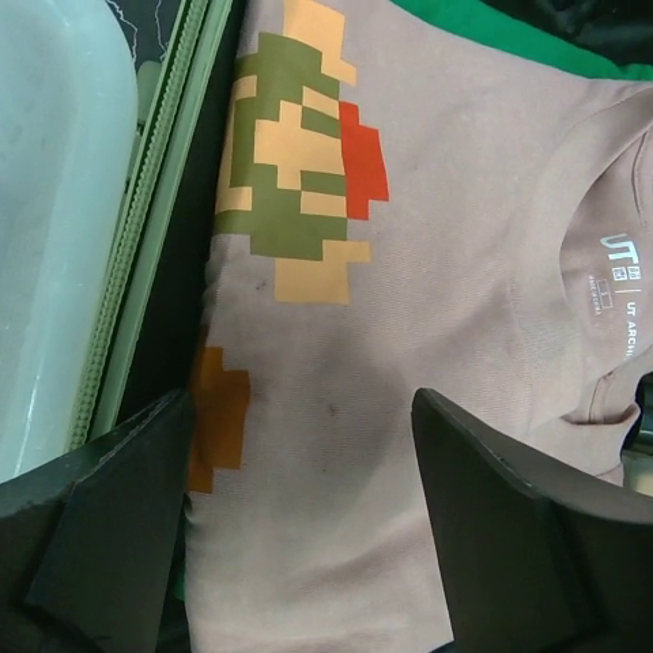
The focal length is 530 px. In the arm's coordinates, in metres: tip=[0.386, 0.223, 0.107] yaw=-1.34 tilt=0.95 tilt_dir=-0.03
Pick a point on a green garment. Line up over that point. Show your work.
Green garment: pixel (468, 19)
Spot straight below the gripper: (297, 401)
Gap right in the picture ≈ 0.088 m
Gap up in the picture ≈ 0.149 m
Picture right, in the arm's axes = (cos(yaw), sin(yaw)) = (cos(-1.34), sin(-1.34)) = (0.229, -0.973)
Picture up, in the arm's axes = (-sin(yaw), cos(yaw)) = (0.973, 0.229)
Move = gap right * picture right + gap up * picture up = 0.088 * (0.229, -0.973) + 0.149 * (0.973, 0.229) = (0.165, -0.052) m
Target = tip + move = (0.386, 0.223) + (0.165, -0.052) = (0.551, 0.171) m
Length of the move = sqrt(0.165^2 + (-0.052)^2) = 0.173 m
Lined up to begin with (within 0.02 m)? 0.173 >= 0.02, so no
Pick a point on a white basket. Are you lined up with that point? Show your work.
White basket: pixel (0, 102)
Spot straight below the gripper: (297, 401)
Gap right in the picture ≈ -0.080 m
Gap up in the picture ≈ 0.085 m
Picture right, in the arm's axes = (cos(yaw), sin(yaw)) = (cos(-1.34), sin(-1.34)) = (0.229, -0.973)
Picture up, in the arm's axes = (-sin(yaw), cos(yaw)) = (0.973, 0.229)
Move = gap right * picture right + gap up * picture up = -0.080 * (0.229, -0.973) + 0.085 * (0.973, 0.229) = (0.064, 0.097) m
Target = tip + move = (0.386, 0.223) + (0.064, 0.097) = (0.450, 0.320) m
Length of the move = sqrt(0.064^2 + 0.097^2) = 0.116 m
Lined up (within 0.02 m)? 0.116 >= 0.02, so no
